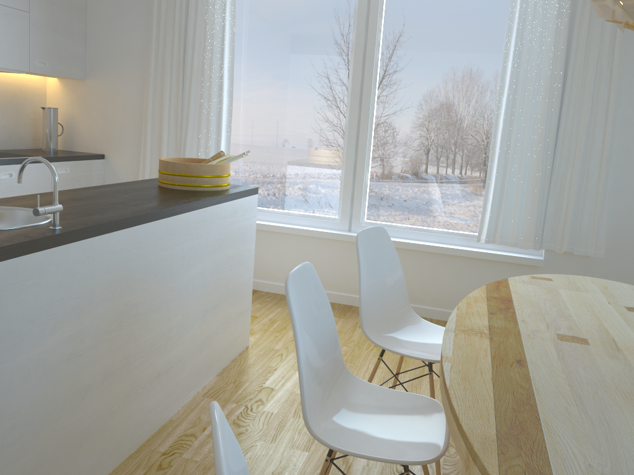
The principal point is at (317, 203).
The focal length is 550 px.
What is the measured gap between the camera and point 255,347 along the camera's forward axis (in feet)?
10.6

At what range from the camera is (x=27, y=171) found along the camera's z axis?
381 cm

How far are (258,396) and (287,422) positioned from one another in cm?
26

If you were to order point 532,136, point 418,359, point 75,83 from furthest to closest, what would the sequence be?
point 75,83, point 532,136, point 418,359

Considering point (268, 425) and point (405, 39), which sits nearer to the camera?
point (268, 425)

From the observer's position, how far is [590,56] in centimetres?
344

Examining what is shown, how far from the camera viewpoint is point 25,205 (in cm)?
204

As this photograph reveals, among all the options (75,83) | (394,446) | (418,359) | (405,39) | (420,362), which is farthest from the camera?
(75,83)

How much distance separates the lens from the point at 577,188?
3.51 metres

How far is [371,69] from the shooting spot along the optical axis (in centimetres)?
395

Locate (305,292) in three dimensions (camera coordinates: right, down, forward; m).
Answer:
(-0.04, 0.28, 1.69)

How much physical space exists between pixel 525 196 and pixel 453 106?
31.4 inches

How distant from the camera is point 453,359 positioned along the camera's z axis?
1.48m

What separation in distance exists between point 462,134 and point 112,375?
9.22 feet

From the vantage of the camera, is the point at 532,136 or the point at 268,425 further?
the point at 532,136

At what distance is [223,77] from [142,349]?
250 centimetres

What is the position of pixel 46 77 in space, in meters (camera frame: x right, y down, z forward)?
(-2.30, -1.06, 4.64)

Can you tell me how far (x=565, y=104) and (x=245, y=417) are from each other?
269 centimetres

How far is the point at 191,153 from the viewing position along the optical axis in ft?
13.9

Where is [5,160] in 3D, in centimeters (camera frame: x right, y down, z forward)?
(-205, -28, 361)

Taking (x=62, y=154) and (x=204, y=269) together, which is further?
(x=62, y=154)

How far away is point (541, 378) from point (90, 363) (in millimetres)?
1406

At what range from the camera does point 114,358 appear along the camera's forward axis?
6.45 ft
